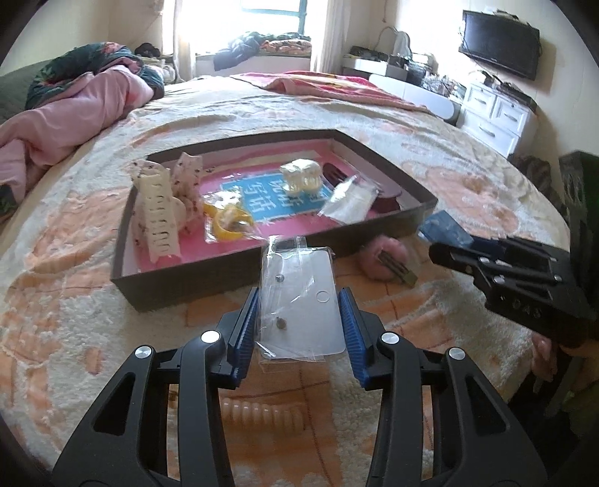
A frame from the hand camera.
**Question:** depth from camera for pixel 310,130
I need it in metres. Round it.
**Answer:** around 0.34 m

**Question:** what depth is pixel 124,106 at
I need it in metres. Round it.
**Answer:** around 0.55 m

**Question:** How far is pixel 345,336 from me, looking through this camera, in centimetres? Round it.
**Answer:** around 10 cm

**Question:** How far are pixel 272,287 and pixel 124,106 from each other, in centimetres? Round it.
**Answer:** around 90 cm

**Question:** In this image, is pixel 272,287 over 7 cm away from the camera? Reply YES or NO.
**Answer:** YES

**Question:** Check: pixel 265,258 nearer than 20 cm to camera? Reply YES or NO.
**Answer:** YES

